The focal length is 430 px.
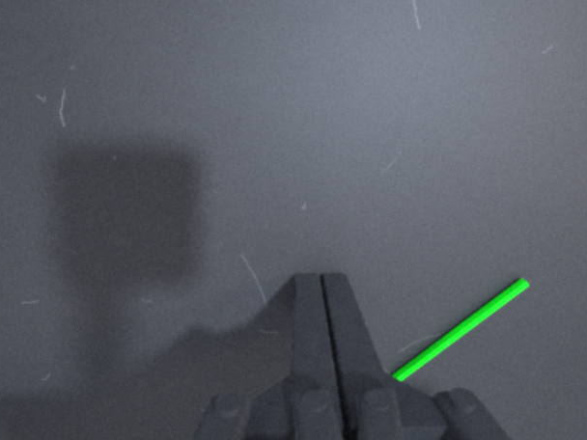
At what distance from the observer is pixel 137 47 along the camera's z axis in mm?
112

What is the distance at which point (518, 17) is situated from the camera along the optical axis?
0.373 feet

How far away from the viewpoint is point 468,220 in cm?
12.5

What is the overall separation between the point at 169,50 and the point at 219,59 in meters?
0.013

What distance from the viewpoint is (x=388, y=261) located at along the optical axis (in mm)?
127

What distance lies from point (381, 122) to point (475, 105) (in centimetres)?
2.6

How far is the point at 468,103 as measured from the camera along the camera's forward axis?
11.8cm

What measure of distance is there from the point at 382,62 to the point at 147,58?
6.2 centimetres

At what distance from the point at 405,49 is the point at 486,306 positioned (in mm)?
78

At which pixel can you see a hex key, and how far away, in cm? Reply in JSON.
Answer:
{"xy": [461, 329], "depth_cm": 12.9}

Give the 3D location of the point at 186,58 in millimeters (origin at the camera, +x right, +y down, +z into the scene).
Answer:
(-28, -42, 113)

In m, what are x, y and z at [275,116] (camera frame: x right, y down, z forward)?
(-0.005, -0.028, 0.117)

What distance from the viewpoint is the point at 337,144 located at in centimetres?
11.9

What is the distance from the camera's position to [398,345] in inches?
5.23

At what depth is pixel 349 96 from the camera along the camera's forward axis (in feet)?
0.382
